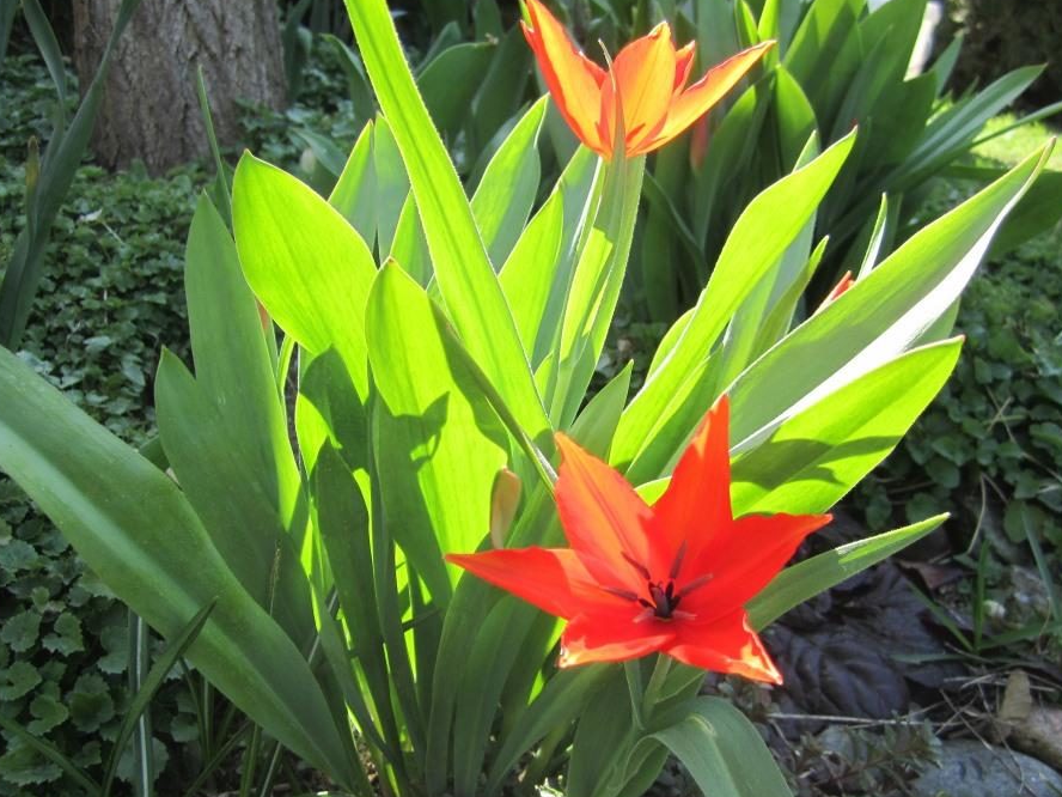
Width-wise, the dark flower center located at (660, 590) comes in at 3.2 cm.
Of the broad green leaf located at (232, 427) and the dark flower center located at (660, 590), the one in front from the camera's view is the dark flower center.
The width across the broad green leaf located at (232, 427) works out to 4.9 cm.
